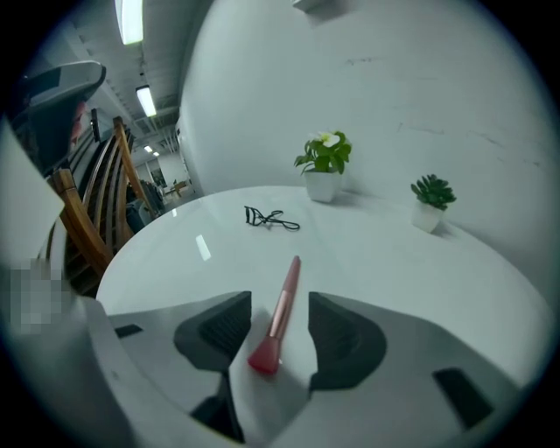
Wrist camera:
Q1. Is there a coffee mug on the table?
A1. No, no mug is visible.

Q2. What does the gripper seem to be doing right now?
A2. Apparently lining up to grasp the pink brush.

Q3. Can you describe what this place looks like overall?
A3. A white rounded table stands against a pale wall, holding two small potted plants, a black metal tool with looped handles and a pink brush. The gripper's jaws reach in from the bottom of the view. On the left are wooden slatted furniture and a long room lit by ceiling lights.

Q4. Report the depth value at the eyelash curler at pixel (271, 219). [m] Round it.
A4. 0.26 metres

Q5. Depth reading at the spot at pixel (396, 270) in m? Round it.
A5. 0.12 metres

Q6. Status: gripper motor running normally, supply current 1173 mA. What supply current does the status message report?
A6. The reported supply current is 1173 mA.

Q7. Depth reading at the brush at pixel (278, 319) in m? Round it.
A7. 0.10 metres

